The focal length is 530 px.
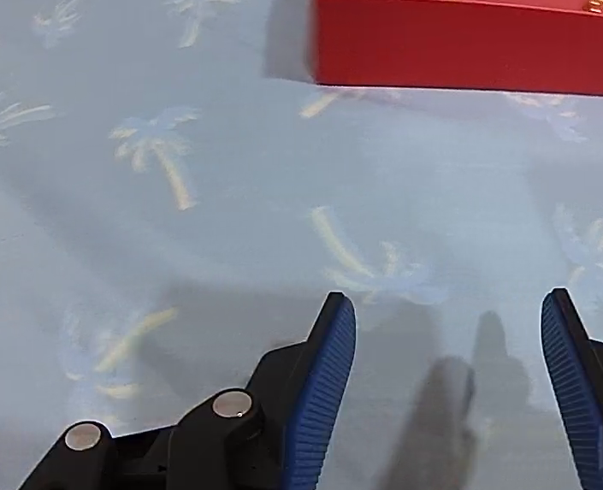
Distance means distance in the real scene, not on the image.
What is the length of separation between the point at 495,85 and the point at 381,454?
0.16 metres

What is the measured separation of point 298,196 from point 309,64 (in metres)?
0.07

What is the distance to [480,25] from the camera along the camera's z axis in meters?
0.18

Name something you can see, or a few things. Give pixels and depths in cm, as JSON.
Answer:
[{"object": "red tray", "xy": [548, 50], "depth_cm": 18.4}]

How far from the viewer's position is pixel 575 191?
0.587 ft

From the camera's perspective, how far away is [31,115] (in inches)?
8.57

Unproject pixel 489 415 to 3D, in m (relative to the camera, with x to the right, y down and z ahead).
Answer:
(0.052, 0.051, 0.141)

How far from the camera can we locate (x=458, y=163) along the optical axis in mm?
190

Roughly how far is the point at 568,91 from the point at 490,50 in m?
0.05

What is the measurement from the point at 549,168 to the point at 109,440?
0.583ft

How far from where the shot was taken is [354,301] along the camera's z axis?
0.540ft

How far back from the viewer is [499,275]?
0.539 feet

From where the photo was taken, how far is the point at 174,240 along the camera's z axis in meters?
0.18

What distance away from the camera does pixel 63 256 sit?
0.18 m

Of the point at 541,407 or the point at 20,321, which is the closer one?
the point at 541,407

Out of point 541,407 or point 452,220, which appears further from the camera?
point 452,220

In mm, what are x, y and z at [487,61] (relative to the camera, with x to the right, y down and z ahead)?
(74, -74, 193)

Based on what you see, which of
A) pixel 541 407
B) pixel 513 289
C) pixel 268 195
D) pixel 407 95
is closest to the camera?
pixel 541 407
